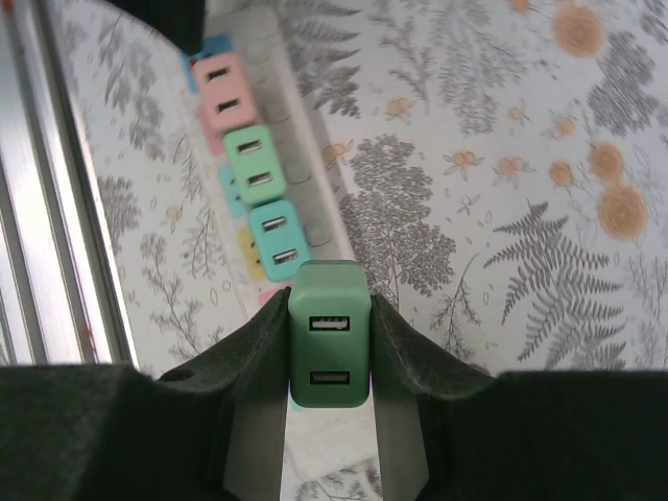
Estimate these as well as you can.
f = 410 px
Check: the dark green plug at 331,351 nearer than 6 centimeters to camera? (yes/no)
no

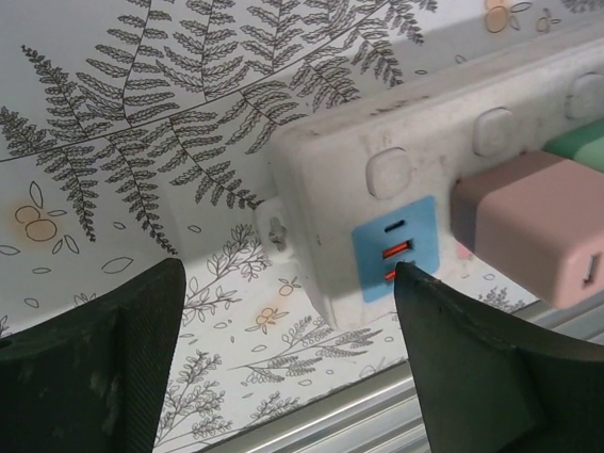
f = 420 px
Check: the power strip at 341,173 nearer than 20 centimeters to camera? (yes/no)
yes

